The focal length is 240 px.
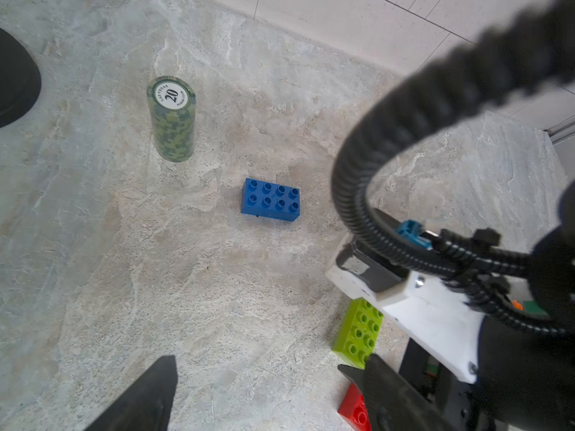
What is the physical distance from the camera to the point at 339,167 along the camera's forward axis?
0.06 metres

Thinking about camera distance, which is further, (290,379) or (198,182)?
(198,182)

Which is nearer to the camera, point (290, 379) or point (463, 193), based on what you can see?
point (290, 379)

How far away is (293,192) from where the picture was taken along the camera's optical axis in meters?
0.27

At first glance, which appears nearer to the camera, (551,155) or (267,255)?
(267,255)

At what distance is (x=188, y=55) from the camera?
305 millimetres

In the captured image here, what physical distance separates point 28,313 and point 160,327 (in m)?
0.09

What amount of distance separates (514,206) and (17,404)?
68.7cm

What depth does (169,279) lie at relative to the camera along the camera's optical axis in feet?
0.68

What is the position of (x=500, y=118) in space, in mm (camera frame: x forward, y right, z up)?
(568, 458, 194)

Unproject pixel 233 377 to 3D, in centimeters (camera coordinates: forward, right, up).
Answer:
(20.2, -4.8, -13.2)

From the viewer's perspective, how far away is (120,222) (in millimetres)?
210

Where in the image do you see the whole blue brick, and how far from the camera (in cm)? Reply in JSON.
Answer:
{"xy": [271, 199], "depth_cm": 25.3}

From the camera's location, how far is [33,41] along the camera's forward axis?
0.772ft

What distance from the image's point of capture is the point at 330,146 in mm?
345

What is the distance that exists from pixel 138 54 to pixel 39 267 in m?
0.24

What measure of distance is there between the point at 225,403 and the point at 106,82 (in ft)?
1.05

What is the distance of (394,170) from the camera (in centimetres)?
37.9
